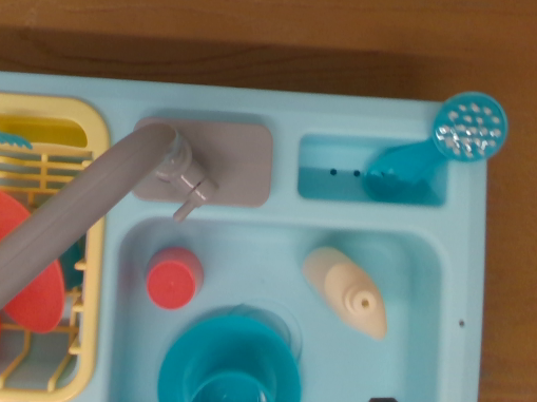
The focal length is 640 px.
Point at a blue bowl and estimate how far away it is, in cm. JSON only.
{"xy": [233, 358], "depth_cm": 43.8}
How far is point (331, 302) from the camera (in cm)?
38.2
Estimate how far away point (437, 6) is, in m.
0.501
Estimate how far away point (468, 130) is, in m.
0.380
